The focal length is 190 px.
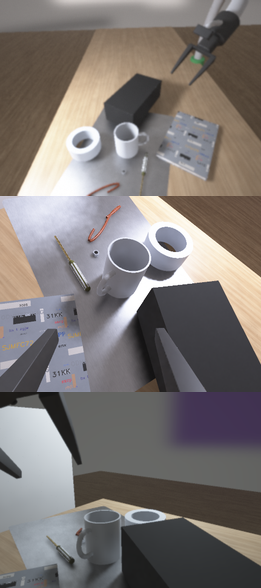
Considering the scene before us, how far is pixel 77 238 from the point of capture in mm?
448

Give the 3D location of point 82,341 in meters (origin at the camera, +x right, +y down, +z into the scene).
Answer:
(-0.086, 0.083, 0.338)

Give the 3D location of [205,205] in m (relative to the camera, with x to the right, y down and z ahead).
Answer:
(0.837, -0.984, 2.243)

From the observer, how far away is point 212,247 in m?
0.55

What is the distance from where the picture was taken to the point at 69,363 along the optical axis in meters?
0.30

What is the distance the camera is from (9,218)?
43.0 centimetres

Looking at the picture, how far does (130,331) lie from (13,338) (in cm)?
19.9

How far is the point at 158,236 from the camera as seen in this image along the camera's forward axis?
491 millimetres

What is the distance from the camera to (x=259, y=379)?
0.28 meters

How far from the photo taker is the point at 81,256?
426 mm

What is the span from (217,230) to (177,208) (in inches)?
18.34

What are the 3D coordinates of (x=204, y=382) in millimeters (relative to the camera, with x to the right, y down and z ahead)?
(100, 118, 258)

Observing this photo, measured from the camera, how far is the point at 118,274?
0.33 m

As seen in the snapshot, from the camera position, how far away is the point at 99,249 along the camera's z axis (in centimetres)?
44.8
